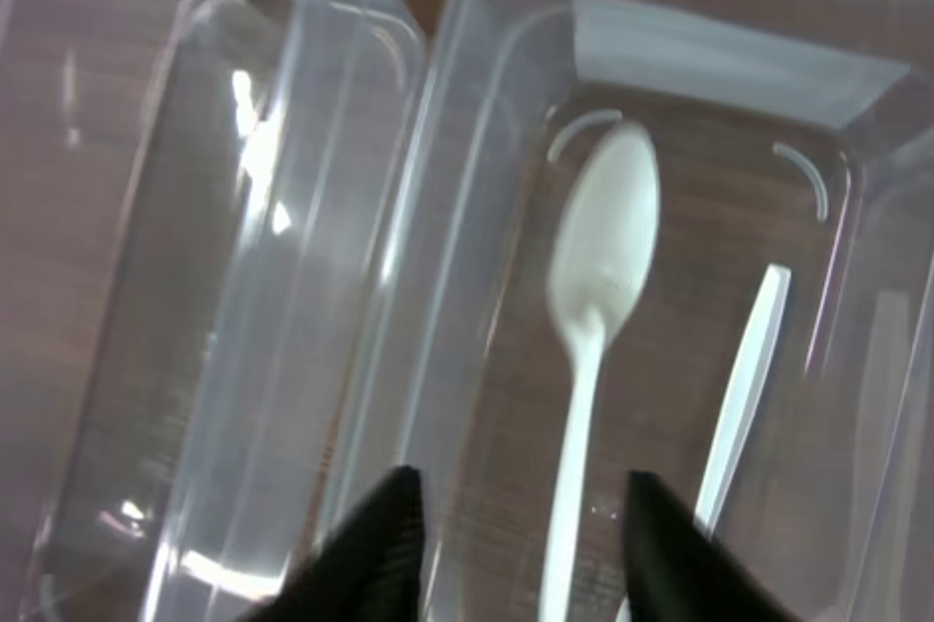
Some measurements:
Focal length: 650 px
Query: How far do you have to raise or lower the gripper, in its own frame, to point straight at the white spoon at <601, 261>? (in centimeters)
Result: 2.5 cm down
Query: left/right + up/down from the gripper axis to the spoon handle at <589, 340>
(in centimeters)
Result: 2.3 cm right, 5.3 cm down
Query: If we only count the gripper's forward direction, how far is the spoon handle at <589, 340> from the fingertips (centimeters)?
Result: Approximately 13.2 cm
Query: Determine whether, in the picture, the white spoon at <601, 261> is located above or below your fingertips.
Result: Above
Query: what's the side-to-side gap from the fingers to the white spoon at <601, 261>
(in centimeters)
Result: 2.7 cm right
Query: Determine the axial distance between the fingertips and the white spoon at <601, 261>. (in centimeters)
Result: Approximately 14.0 cm
